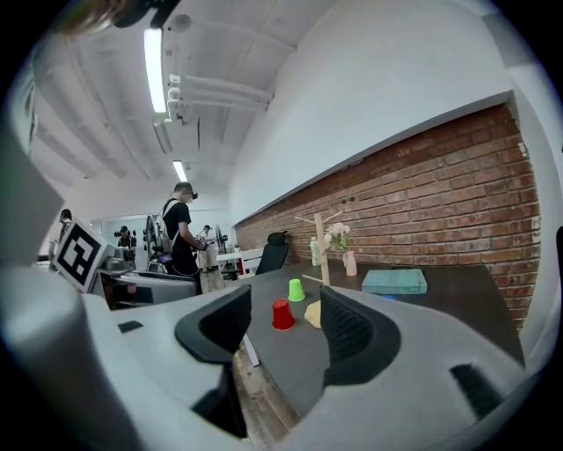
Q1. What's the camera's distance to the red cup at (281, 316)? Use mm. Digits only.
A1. 355

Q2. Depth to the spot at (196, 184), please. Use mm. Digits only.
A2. 4142

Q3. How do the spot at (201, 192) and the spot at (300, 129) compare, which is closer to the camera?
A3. spot at (300, 129)

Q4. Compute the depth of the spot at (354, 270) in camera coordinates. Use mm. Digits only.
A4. 649

